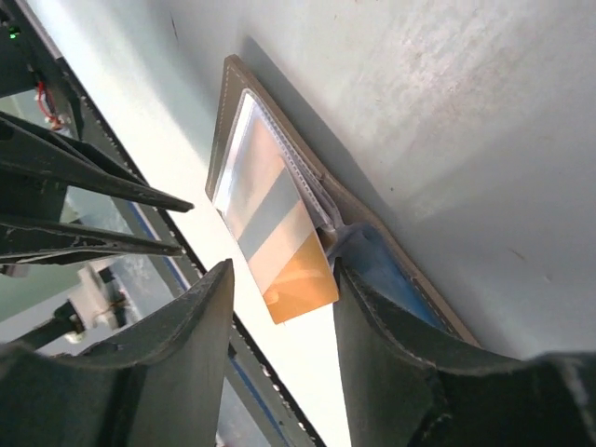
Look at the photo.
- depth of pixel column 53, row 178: 162 mm
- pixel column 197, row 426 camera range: 78 mm
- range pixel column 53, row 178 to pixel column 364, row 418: 151 mm
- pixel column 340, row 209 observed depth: 135 mm
